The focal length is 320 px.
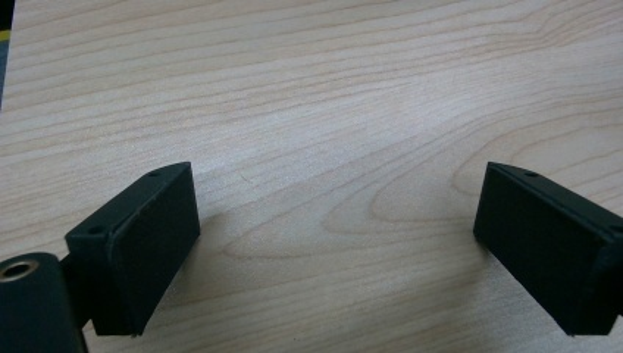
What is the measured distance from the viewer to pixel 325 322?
0.317ft

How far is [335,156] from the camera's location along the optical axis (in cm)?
12.1

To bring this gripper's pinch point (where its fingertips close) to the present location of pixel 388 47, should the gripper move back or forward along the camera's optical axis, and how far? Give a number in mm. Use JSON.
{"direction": "forward", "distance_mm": 32}

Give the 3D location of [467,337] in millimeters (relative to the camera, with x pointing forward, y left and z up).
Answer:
(95, -47, -48)

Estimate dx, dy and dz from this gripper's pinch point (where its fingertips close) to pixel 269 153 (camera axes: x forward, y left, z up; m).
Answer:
(0.008, 0.026, 0.016)

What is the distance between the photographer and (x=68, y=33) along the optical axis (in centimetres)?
14.5

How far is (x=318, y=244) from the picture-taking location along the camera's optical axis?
0.107 m

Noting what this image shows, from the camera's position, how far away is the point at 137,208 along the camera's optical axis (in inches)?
2.65

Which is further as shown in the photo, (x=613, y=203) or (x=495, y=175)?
(x=613, y=203)

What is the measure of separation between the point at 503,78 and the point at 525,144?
0.034m

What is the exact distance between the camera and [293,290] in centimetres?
10.1

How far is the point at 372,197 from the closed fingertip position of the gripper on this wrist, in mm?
12

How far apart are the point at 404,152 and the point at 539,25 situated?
10.4 cm

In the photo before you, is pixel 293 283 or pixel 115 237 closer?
pixel 115 237

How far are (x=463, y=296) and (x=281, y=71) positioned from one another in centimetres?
11.0

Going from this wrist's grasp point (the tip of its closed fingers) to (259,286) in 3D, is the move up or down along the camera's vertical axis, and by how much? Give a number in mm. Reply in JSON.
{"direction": "down", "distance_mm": 27}

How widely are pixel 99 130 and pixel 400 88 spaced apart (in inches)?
4.85

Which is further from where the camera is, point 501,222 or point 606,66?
point 606,66

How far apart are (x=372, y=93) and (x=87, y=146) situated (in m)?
0.115

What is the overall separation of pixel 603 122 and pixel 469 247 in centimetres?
8.4

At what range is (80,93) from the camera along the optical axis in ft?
0.432

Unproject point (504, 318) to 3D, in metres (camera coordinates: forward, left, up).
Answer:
(0.098, -0.060, -0.044)

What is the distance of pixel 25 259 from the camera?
0.058 metres

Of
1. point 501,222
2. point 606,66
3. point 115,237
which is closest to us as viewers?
point 115,237

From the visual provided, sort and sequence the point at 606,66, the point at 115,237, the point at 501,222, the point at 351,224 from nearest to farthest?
the point at 115,237 < the point at 501,222 < the point at 351,224 < the point at 606,66

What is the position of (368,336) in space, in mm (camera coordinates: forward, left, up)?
(95, -17, -48)

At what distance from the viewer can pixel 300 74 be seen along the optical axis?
0.452 ft
